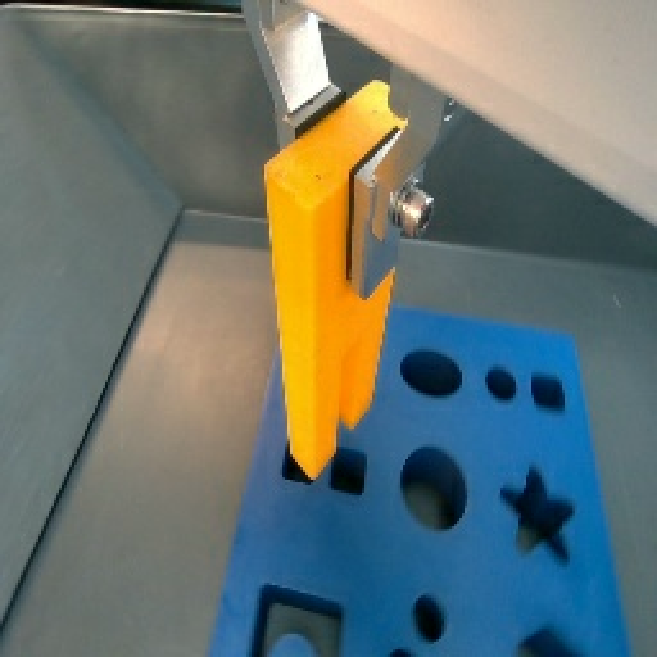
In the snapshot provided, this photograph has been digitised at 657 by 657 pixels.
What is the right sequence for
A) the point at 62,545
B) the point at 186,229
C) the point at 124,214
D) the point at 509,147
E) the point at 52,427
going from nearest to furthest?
the point at 62,545
the point at 52,427
the point at 509,147
the point at 124,214
the point at 186,229

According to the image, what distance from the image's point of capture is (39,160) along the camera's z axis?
0.360 meters

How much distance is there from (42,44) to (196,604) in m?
0.411

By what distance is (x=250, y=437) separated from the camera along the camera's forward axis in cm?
33.2

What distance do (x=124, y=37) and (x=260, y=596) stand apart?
38.8 cm

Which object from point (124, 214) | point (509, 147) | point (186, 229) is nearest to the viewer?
point (509, 147)

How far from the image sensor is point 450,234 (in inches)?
16.61

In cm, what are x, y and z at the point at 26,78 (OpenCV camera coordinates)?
(-27.4, -17.5, 37.0)

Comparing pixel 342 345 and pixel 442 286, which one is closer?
pixel 342 345

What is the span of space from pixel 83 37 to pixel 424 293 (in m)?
0.381

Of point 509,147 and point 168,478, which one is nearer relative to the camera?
point 168,478

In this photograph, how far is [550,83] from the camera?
62 millimetres

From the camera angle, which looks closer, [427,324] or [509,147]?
[427,324]

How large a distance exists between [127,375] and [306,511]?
205 millimetres

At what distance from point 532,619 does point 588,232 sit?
0.973 ft

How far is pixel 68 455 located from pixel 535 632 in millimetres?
341

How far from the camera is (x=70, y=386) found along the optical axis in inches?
13.05

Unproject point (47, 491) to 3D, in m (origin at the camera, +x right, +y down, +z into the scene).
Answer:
(-0.209, 0.094, 0.303)

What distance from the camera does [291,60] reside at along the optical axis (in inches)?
4.62

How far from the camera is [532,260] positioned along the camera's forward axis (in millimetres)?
414

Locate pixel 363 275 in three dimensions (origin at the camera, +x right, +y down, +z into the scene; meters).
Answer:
(0.014, -0.013, 0.135)

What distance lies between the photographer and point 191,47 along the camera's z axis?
373mm

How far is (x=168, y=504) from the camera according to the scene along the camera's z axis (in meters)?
0.308
